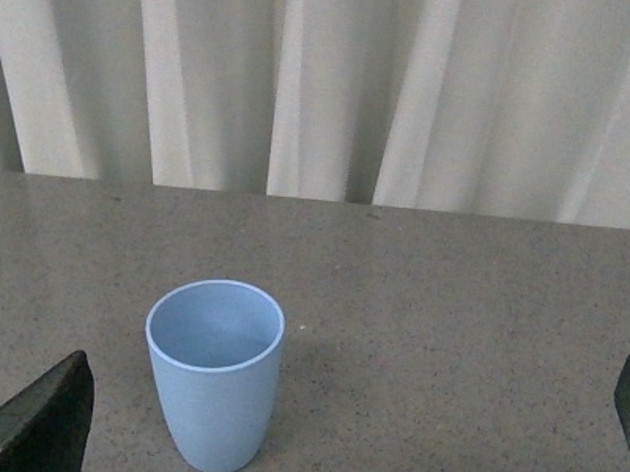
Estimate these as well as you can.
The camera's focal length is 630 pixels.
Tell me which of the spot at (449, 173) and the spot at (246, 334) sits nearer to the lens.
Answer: It's the spot at (246, 334).
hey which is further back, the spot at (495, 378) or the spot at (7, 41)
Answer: The spot at (7, 41) is more distant.
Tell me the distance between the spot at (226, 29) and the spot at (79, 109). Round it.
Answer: That's roughly 7 inches.
